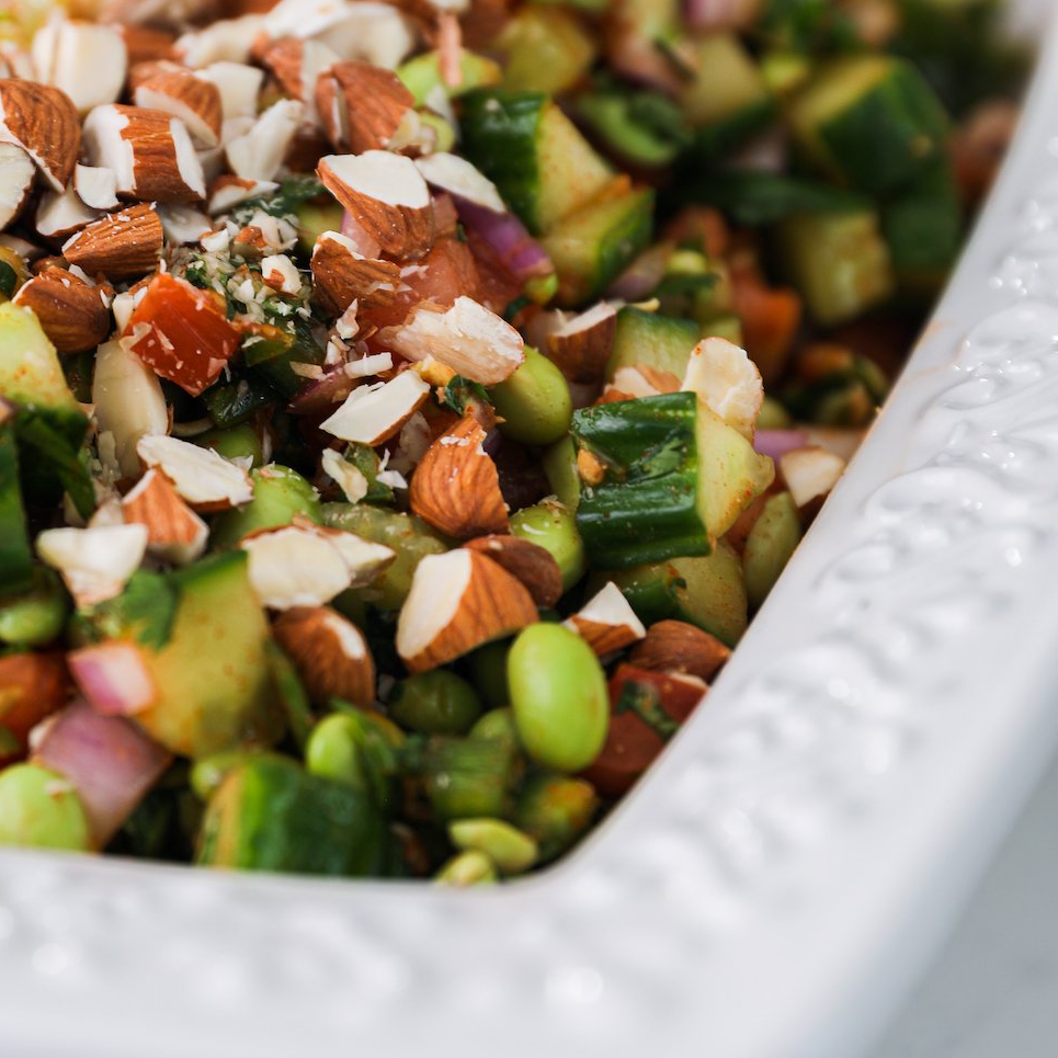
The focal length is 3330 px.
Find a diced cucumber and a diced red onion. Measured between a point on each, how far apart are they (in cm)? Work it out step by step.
Diced cucumber: at (214, 666), depth ≈ 27.4 cm
Diced red onion: at (101, 763), depth ≈ 27.4 cm
Offset in the image plane ≈ 1.2 cm
Depth offset = 27.4 - 27.4 = 0.0 cm
Distance = √(offset in the image plane² + depth offset²) = √(1.2² + 0.0²) = 1.2 cm
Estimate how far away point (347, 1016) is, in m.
0.24
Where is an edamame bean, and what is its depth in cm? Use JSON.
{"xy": [558, 696], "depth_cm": 27.5}
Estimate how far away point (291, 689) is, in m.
0.28
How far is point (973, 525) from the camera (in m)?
0.27
